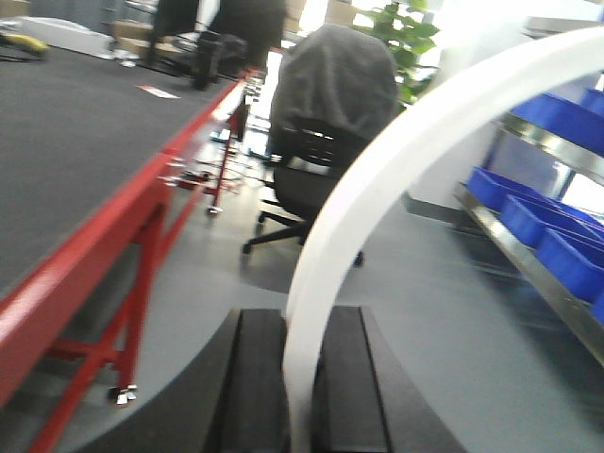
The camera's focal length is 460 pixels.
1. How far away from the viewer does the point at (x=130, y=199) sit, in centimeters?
about 74.7 cm
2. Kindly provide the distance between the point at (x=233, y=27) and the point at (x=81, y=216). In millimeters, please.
about 2144 mm
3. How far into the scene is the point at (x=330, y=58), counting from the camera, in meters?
about 2.274 m
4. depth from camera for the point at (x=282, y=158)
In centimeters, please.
about 241.0 cm
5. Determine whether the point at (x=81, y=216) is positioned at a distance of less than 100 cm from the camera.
yep
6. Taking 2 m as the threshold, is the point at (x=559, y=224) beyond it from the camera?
yep
